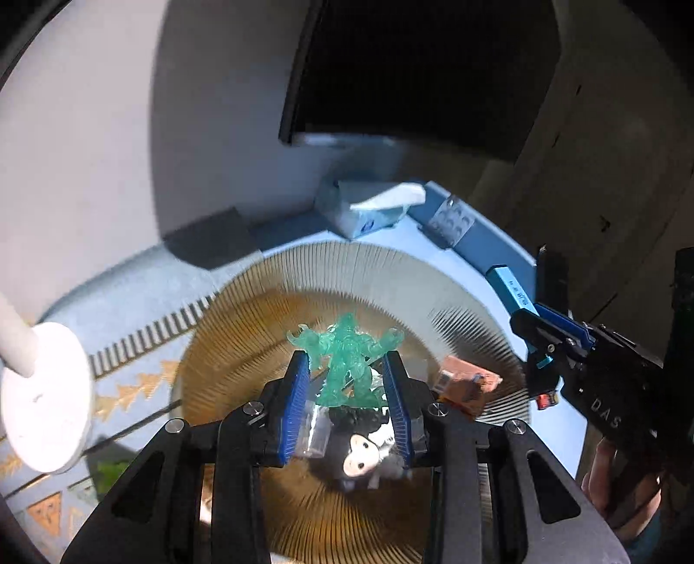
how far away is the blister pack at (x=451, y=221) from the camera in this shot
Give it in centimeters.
42.7 centimeters
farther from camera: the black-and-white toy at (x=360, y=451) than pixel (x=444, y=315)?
No
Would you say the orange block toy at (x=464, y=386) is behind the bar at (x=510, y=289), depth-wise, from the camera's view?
Yes
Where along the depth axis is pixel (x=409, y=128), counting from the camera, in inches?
10.0 inches
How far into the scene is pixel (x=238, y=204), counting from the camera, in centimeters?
30.6 centimeters
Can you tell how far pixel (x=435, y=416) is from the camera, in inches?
2.8 inches
